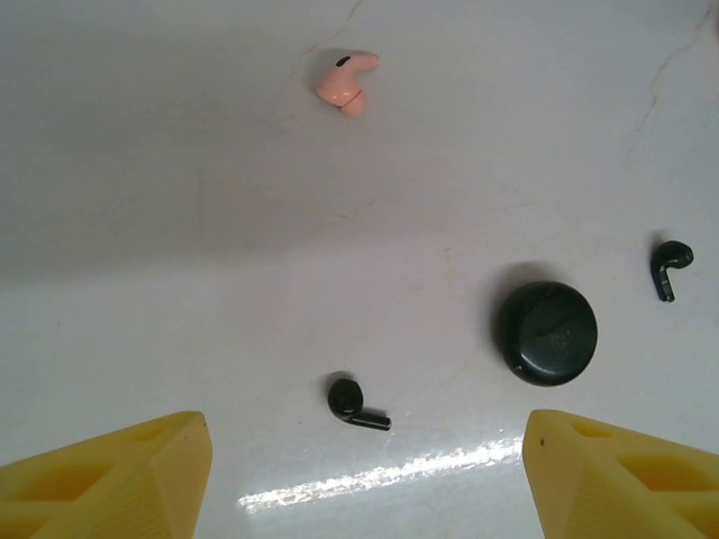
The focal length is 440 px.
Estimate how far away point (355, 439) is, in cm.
19.8
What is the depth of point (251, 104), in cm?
18.6
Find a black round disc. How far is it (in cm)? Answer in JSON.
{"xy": [545, 320], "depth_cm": 19.6}
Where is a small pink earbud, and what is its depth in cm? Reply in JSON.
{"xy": [338, 89], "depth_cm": 18.3}
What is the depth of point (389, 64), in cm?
20.0
